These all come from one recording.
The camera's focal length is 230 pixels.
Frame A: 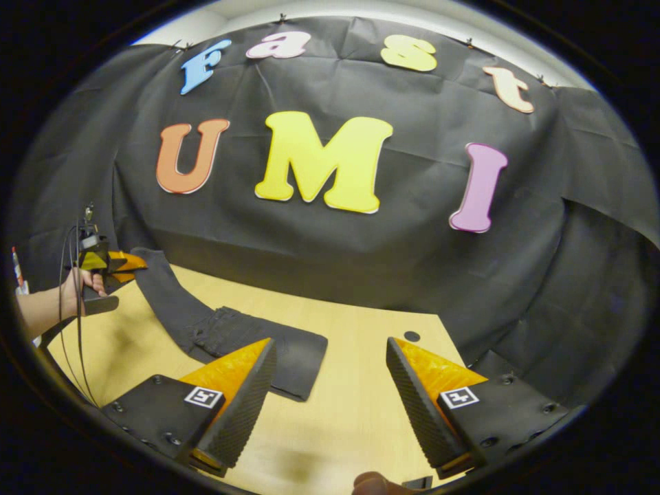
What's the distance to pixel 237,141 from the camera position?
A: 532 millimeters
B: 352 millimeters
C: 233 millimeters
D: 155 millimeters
A
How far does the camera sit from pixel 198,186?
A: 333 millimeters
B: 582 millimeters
B
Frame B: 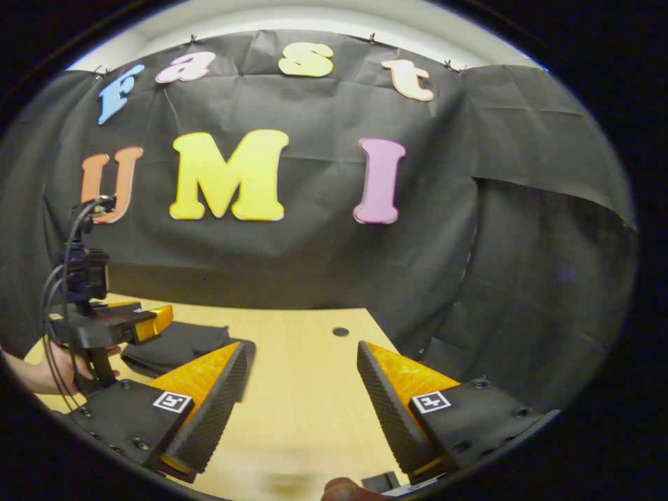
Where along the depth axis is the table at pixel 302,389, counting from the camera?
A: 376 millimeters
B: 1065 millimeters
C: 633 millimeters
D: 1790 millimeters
A
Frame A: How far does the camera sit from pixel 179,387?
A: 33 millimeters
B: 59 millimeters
B
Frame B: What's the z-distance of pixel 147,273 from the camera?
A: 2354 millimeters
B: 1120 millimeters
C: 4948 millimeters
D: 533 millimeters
D
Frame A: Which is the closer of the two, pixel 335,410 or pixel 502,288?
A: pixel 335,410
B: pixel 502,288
A
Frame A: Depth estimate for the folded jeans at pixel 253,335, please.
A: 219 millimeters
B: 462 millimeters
B
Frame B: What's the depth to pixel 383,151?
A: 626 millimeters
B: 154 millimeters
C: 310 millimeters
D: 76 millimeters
A
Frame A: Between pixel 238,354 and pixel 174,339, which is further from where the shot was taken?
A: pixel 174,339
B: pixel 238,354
A
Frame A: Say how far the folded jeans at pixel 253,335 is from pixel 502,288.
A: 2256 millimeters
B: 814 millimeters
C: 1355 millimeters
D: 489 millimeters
B
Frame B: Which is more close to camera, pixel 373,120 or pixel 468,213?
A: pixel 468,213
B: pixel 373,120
B
